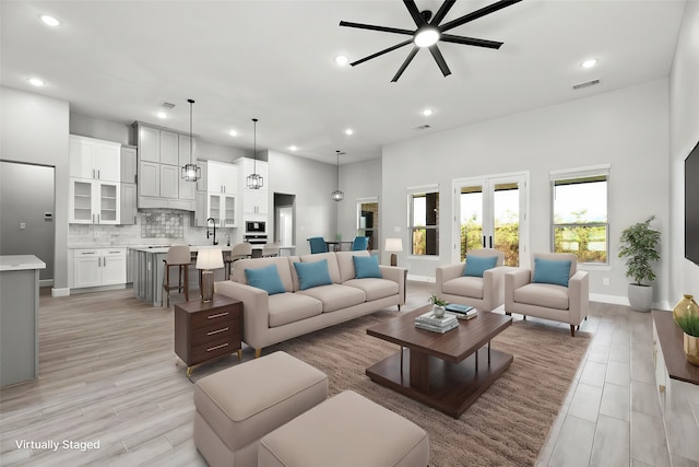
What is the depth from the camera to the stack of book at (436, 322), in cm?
246.5
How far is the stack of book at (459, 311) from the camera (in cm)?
279.5
